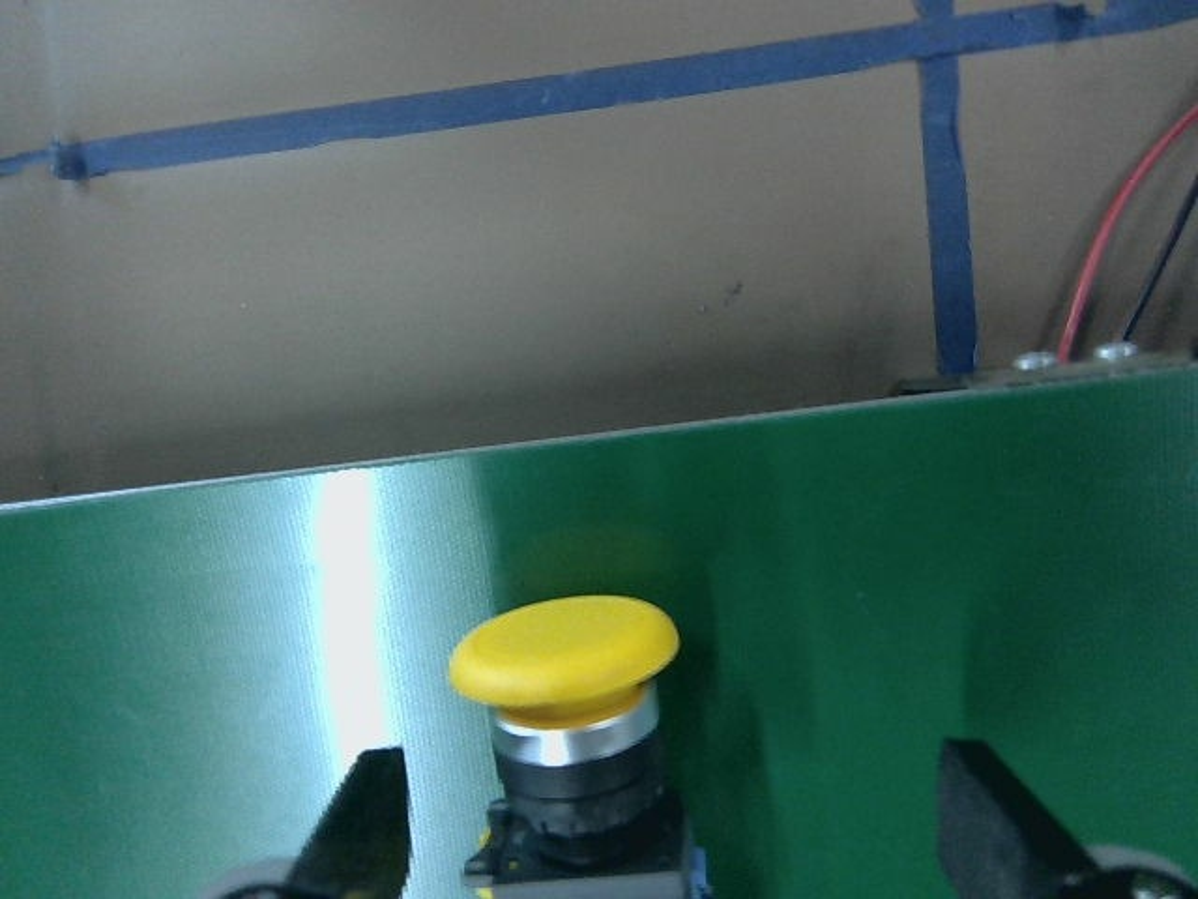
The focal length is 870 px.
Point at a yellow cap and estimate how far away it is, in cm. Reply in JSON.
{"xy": [558, 663], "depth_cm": 14.3}
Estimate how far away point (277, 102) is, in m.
0.240
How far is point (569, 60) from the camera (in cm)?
23.1
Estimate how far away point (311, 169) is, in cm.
24.0
